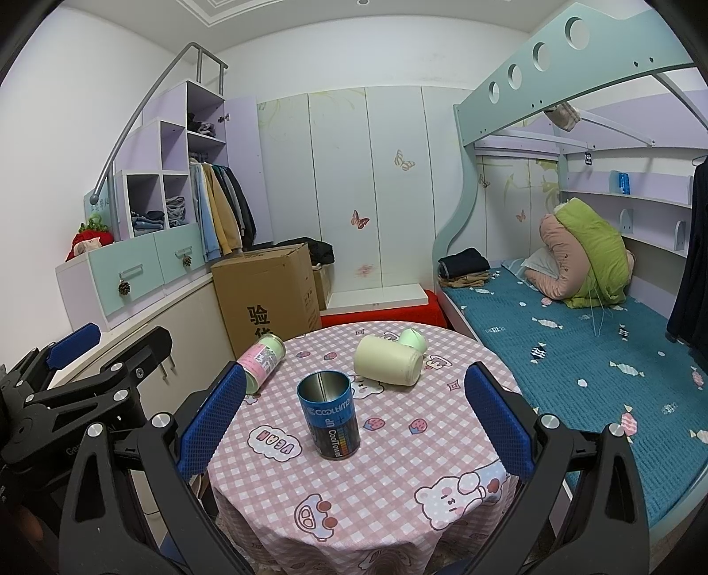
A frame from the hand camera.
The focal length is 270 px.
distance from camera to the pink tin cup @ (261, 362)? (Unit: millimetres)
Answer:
around 492 mm
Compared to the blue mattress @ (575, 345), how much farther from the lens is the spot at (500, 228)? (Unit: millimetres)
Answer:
around 949 mm
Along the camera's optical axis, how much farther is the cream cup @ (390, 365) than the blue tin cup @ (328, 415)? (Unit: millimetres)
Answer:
around 147 mm
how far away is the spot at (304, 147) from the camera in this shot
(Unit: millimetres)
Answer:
around 1681 mm
